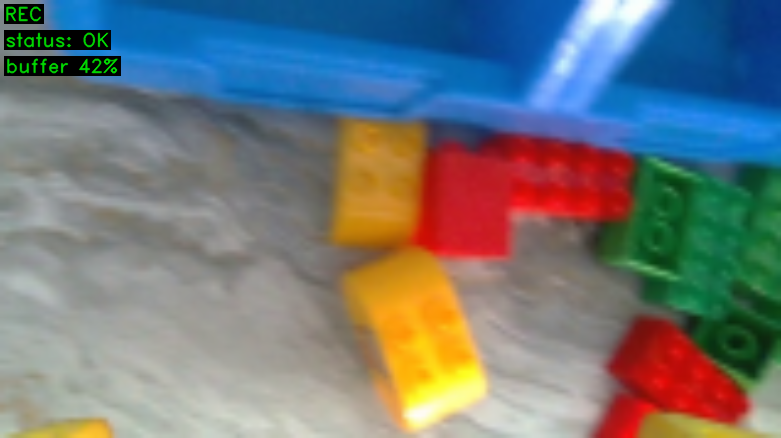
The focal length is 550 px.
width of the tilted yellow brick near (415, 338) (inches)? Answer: 1.3
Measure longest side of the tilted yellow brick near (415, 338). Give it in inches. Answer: 2.4
